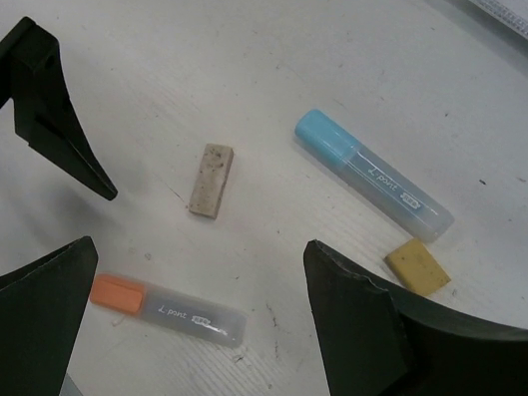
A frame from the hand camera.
[INFO] true width of the marker at (x=391, y=193) (inches): 1
[INFO] real length of the marker at (x=391, y=193) (inches): 5
[INFO] the marker at (x=391, y=193) z-depth (inches): 10
